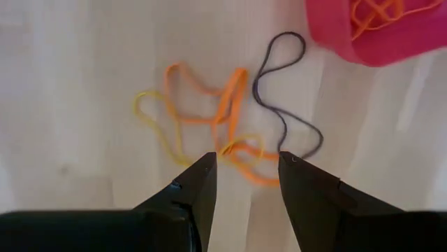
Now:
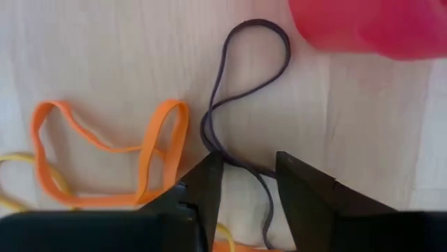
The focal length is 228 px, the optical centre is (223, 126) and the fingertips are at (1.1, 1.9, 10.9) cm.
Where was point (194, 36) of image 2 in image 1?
[256, 35]
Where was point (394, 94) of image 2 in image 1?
[356, 80]
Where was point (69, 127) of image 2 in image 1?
[182, 79]
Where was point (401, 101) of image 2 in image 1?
[359, 84]
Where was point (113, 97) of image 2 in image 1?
[208, 65]
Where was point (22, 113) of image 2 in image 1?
[156, 67]
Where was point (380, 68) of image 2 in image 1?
[350, 65]
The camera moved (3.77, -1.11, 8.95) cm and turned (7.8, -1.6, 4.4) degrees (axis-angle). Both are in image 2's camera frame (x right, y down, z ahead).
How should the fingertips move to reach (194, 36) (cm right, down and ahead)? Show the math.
Match in image 1: (256, 35)
Lens distortion: small
Corrected for the turn = (256, 35) rotated by (-7.8, 1.6, -4.4) degrees = (255, 67)
Parallax in x = 255 - 194 = 61 px
Pixels from centre = 255 - 223 = 32 px
Depth = (focal length * move right - pixels from centre * move ahead) / parallax = (228 * 3.77 - 32 * 8.95) / 61 = (859.56 - 286.4) / 61 = 573.16 / 61 = 9.4 cm
Right of the camera = (x - centre x) * depth / focal length = (194 - 223) * 9.4 / 228 = -1.2 cm
Down from the camera = (y - centre y) * depth / focal length = (36 - 126) * 9.4 / 228 = -3.7 cm
From the fingertips = (right, down, depth) - fingertips = (-1.2, -3.7, 9.4) - (1.1, 1.9, 10.9) = (-2.3, -5.6, -1.5) cm
Would the fingertips close on that exact spot? no
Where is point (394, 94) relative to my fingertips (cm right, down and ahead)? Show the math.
Match in image 1: (356, 80)
Lens distortion: small
Corrected for the turn = (356, 80) rotated by (-7.8, 1.6, -4.4) degrees = (359, 101)
Parallax in x = 359 - 394 = -35 px
Pixels from centre = 359 - 223 = 136 px
Depth = (focal length * move right - pixels from centre * move ahead) / parallax = (228 * 3.77 - 136 * 8.95) / (-35) = (859.56 - 1217.2) / (-35) = -357.64 / (-35) = 10.2 cm
Right of the camera ~ 7.8 cm
Down from the camera ~ -1.5 cm
From the fingertips = (right, down, depth) - fingertips = (7.8, -1.5, 10.2) - (1.1, 1.9, 10.9) = (6.7, -3.4, -0.7) cm
Would the fingertips close on that exact spot? no
